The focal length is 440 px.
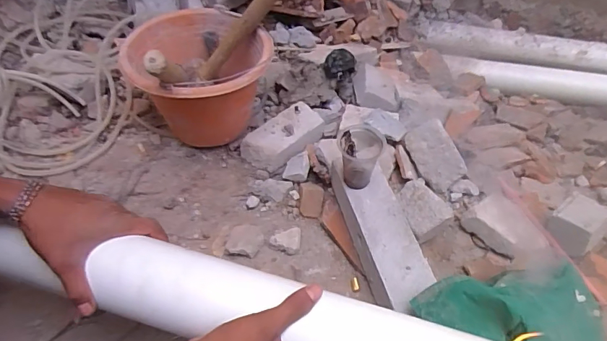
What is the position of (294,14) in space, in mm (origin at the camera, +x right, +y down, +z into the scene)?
(-22, -387, 1081)

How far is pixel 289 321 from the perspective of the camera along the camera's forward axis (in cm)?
41.1

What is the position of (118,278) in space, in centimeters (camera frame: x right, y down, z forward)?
(-18.9, 11.0, 44.6)

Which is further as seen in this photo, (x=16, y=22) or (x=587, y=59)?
(x=587, y=59)

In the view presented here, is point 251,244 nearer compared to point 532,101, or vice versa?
point 251,244

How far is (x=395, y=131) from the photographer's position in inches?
32.52

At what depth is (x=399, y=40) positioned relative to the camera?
115.2 cm

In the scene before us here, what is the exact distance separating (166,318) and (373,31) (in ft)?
2.942

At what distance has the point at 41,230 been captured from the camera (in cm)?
43.1

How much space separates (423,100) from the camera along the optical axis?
0.889 metres

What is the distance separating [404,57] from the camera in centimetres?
110.8

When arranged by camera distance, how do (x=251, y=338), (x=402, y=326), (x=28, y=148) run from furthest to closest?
(x=28, y=148) > (x=402, y=326) > (x=251, y=338)

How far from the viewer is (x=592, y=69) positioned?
46.25 inches

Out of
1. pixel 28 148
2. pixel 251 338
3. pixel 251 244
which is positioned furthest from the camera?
pixel 28 148

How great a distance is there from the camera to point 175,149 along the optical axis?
83.6 cm

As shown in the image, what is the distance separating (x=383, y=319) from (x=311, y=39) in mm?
793

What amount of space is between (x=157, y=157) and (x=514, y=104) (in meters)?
0.776

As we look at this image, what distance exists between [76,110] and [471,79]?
0.868m

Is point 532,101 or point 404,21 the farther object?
point 404,21

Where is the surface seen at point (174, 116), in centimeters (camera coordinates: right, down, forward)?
(-25.4, -10.6, 86.2)

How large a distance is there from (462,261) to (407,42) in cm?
68.2

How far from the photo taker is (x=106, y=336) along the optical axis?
0.635 metres

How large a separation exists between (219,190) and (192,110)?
0.175m
